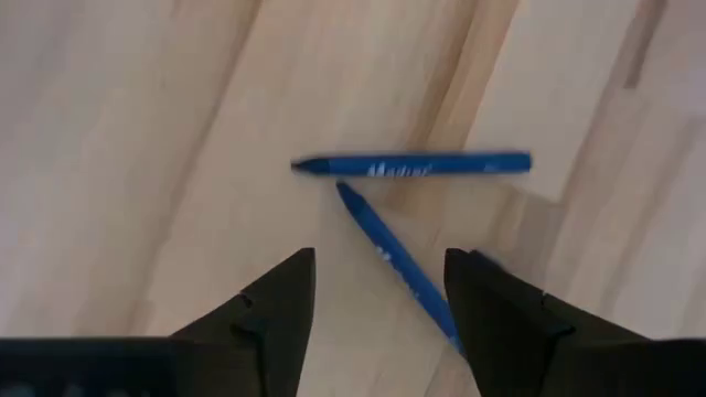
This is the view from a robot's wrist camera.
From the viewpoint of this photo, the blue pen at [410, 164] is 0.133 m away.
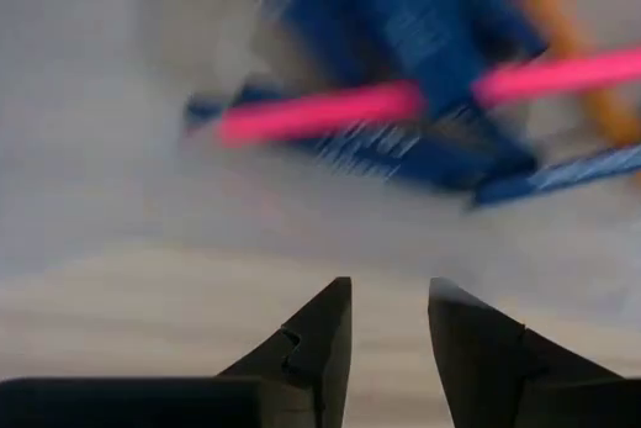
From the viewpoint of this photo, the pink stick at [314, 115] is 0.111 m away.
